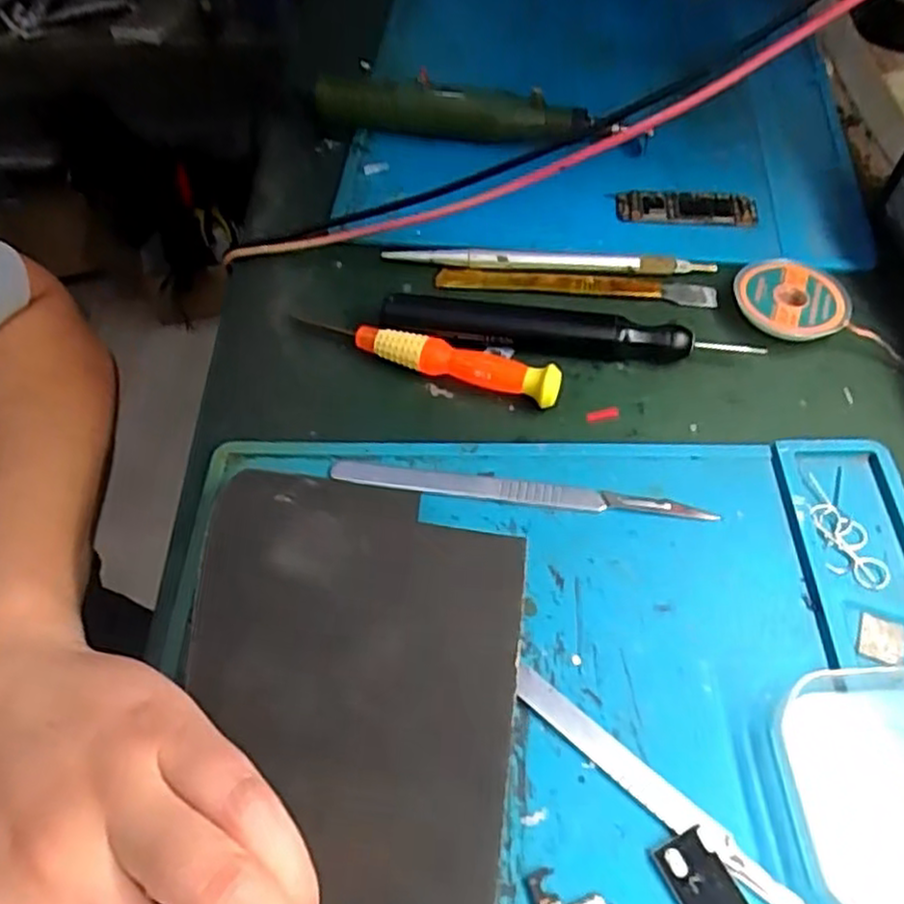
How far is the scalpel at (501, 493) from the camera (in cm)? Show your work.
Edge pixels: (330, 467), (720, 518)
Real size parallel to the image plane ~ 14.0 cm
Size in pixels = sqrt((720 - 330)**2 + (518 - 467)**2) = 393 px
Focal length ~ 730 px
Depth = focal length * real size / size in pixels = 730 * 14.0 / 393 = 26.0 cm
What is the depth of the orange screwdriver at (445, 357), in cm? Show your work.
Edge pixels: (295, 320), (561, 383)
Real size parallel to the image plane ~ 10.8 cm
Size in pixels = sqrt((561 - 295)**2 + (383 - 320)**2) = 273 px
Depth = focal length * real size / size in pixels = 730 * 10.8 / 273 = 28.9 cm
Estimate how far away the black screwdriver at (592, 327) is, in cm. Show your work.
Edge pixels: (379, 314), (766, 353)
Real size parallel to the image plane ~ 15.6 cm
Size in pixels = sqrt((766 - 379)**2 + (353 - 314)**2) = 389 px
Depth = focal length * real size / size in pixels = 730 * 15.6 / 389 = 29.3 cm
